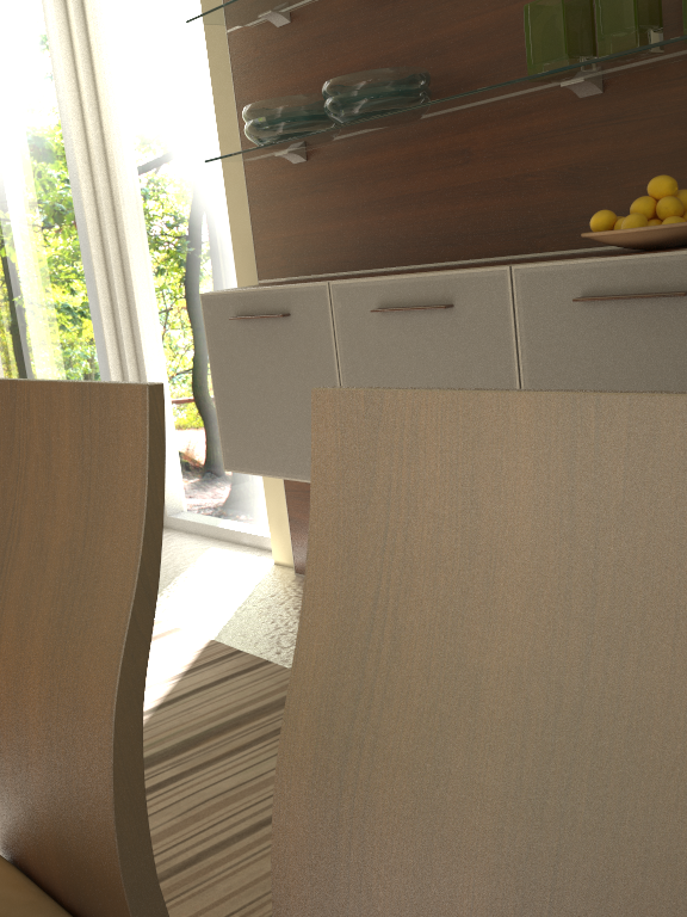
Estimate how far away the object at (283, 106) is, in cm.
304.8
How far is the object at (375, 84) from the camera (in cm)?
278.4
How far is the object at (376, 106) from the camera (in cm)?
279.2
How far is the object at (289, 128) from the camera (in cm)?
305.6
